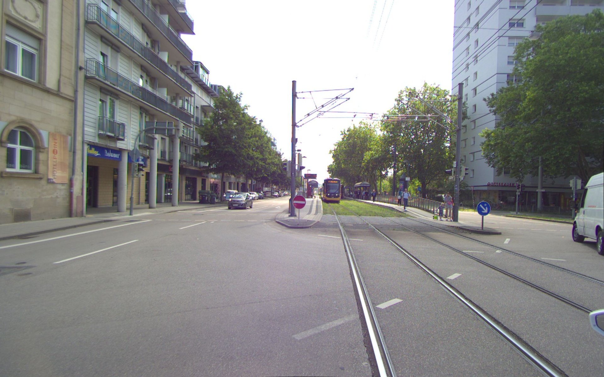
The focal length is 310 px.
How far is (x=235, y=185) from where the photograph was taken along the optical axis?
63.8 metres

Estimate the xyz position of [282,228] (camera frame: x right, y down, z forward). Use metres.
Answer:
(-0.91, 1.51, 12.69)

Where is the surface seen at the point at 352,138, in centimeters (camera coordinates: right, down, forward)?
(1138, -1177, 7292)

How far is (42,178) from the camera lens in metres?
13.8

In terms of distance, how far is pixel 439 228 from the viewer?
13597 millimetres

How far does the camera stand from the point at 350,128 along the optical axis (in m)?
71.0

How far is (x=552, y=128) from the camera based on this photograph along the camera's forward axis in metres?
30.4

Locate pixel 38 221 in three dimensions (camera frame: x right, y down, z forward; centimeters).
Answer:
(-1162, 127, 1353)

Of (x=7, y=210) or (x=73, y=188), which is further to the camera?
(x=73, y=188)

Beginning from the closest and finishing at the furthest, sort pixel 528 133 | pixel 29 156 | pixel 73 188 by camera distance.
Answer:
pixel 29 156
pixel 73 188
pixel 528 133

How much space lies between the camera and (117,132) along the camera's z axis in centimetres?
1913

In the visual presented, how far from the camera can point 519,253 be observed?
8387 millimetres

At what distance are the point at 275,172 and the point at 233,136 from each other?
106 ft

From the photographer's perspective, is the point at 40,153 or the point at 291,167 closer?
the point at 40,153

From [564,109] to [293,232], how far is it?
31.9 m

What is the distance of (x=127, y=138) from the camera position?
20.3 meters

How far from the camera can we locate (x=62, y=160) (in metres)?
14.8

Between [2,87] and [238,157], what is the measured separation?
2510 cm

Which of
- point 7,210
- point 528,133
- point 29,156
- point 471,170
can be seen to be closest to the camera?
point 7,210

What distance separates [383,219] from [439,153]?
141ft

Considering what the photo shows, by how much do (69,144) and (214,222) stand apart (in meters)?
7.97

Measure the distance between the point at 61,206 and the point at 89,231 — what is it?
14.9 feet

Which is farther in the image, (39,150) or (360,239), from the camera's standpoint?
(39,150)
